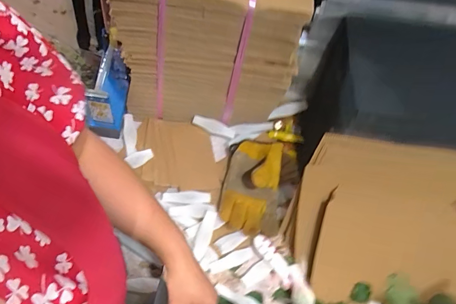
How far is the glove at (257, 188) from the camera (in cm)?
65.1
